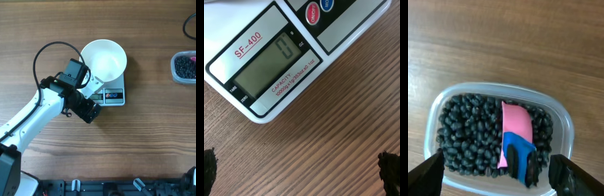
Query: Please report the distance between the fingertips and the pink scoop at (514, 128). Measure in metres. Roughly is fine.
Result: 0.09
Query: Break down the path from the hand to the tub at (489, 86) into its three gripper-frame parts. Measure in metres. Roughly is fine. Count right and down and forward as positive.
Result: -0.01, +0.00, +0.11
